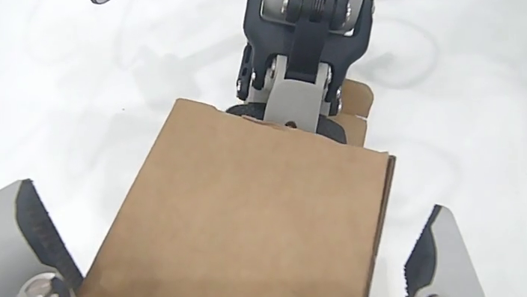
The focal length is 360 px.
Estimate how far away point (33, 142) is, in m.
0.23
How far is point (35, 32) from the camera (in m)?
0.27
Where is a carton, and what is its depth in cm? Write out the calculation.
Pixel: (247, 247)
Endpoints: (141, 169), (376, 252)
Size in pixels = √((376 - 141)² + (252 - 169)²) = 249 px
Actual size ≈ 8.0 cm
Depth = focal length × actual size / size in pixels = 360 × 8.0 / 249 = 11.6 cm
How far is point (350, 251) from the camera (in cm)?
10.7
